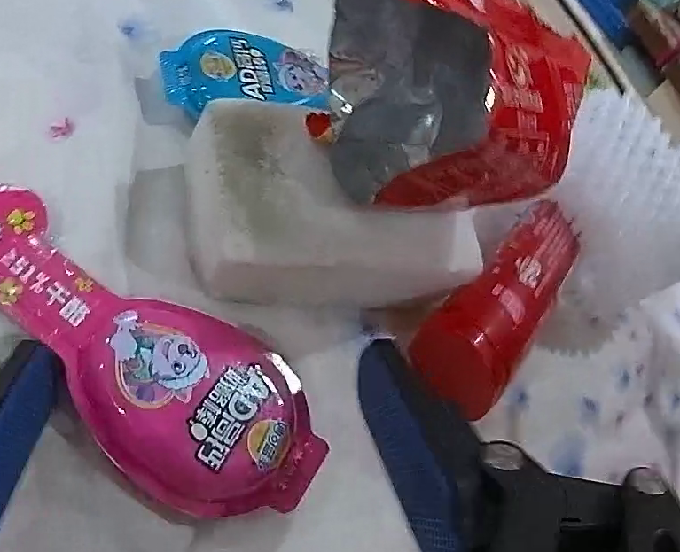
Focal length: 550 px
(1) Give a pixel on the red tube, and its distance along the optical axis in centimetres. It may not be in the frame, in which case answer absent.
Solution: 495,308, 15.1 centimeters
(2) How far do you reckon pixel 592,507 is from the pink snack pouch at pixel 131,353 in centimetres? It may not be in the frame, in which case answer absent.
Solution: 9.2
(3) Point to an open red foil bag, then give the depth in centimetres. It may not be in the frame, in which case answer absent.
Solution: 450,87, 9.9 centimeters
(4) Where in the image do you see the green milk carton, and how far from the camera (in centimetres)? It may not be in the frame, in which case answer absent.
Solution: absent
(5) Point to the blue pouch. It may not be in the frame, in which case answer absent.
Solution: 229,65
